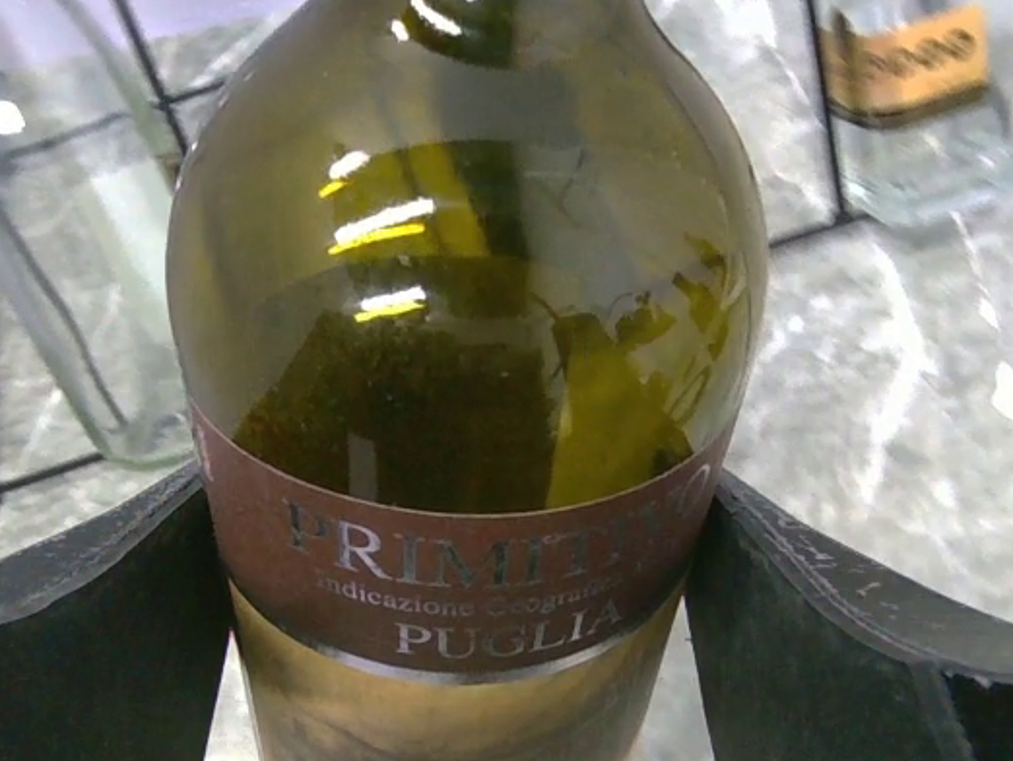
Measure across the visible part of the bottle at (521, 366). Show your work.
Actual size ≈ 6.3 cm
Endpoints: (183, 366), (748, 366)
Size in the image = 748 − 183 = 565 px
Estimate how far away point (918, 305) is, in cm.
35.9
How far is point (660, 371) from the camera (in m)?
0.085
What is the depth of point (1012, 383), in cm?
34.1
